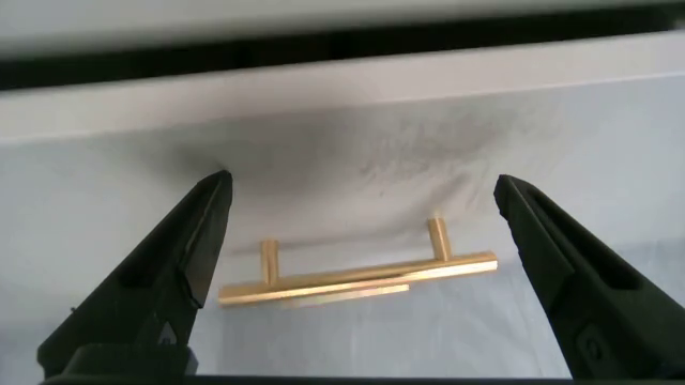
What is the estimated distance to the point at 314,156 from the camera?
15.3 cm

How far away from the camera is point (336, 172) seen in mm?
166

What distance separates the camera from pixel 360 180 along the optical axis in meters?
0.17

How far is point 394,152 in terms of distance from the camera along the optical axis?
0.16 metres

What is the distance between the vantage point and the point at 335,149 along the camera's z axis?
15.0 centimetres

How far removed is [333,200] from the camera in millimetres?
186

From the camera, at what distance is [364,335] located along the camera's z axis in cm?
53.0

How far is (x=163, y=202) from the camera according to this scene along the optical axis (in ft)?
0.55
